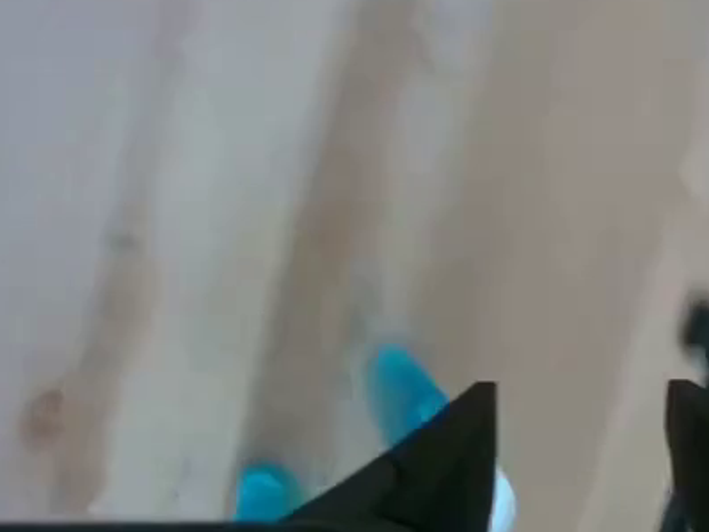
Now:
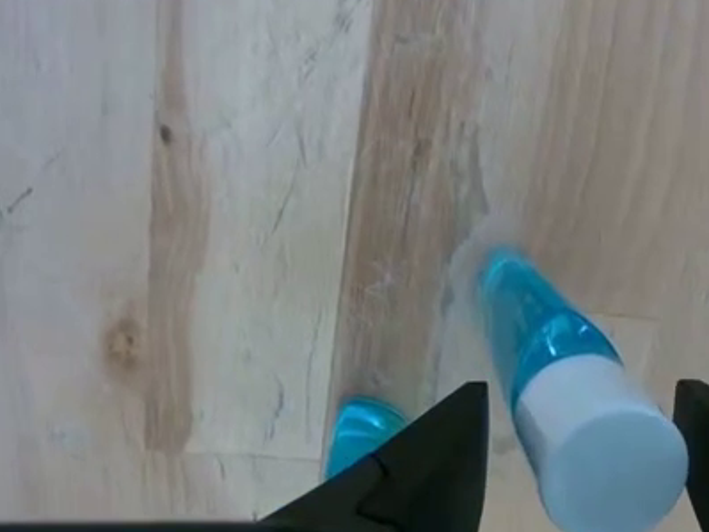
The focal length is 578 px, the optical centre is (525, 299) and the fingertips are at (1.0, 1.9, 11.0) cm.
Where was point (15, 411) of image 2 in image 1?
out of view
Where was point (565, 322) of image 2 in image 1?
[435, 406]
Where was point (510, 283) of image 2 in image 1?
[397, 376]
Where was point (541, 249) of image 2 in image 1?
[421, 348]
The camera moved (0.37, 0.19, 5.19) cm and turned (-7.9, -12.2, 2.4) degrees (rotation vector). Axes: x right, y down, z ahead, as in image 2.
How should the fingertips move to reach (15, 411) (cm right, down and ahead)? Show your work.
Match in image 1: out of view, so can't triangulate
Estimated depth ≈ 15.5 cm
Right of the camera ≈ -13.9 cm
Down from the camera ≈ 3.1 cm
Offset = (right, down, depth) - fingertips = (-13.9, 3.1, 15.5) - (1.0, 1.9, 11.0) = (-14.9, 1.2, 4.5) cm
Would the fingertips close on that exact spot? no
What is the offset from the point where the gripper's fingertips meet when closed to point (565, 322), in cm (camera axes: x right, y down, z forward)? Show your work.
Match in image 1: (435, 406)
Lens distortion: small
Corrected for the turn = (435, 406) rotated by (7.9, 12.2, -2.4) degrees = (562, 325)
Parallax in x = 562 - 565 = -3 px, too small to triangulate
Estimated depth ≈ 11.2 cm
Right of the camera = (x - centre x) · depth / focal length = (565 - 525) · 11.2 / 578 = 0.8 cm
Down from the camera = (y - centre y) · depth / focal length = (322 - 299) · 11.2 / 578 = 0.4 cm
Offset = (right, down, depth) - fingertips = (0.8, 0.4, 11.2) - (1.0, 1.9, 11.0) = (-0.2, -1.5, 0.2) cm
Would the fingertips close on that exact spot? maybe
